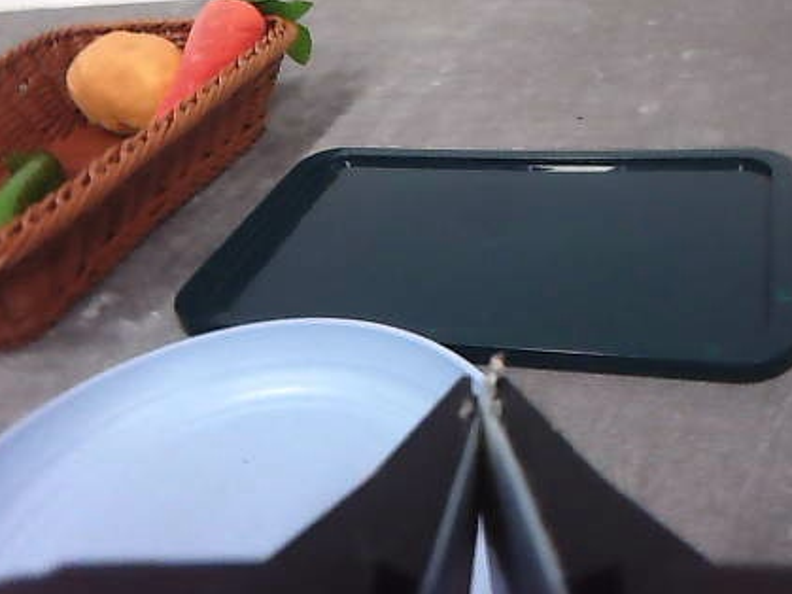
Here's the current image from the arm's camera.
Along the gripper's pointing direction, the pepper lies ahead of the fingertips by 27.3 cm.
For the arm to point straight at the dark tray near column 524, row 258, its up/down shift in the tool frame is 7.5 cm down.
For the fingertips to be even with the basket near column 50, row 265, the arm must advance 22.4 cm.
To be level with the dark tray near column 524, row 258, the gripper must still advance 23.3 cm.
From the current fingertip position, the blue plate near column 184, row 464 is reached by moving 10.6 cm to the left, 11.5 cm down and 14.1 cm forward.
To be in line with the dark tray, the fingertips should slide 2.0 cm to the right.
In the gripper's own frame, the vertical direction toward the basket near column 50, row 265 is down.
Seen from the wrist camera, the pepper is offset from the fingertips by 22.9 cm to the left.
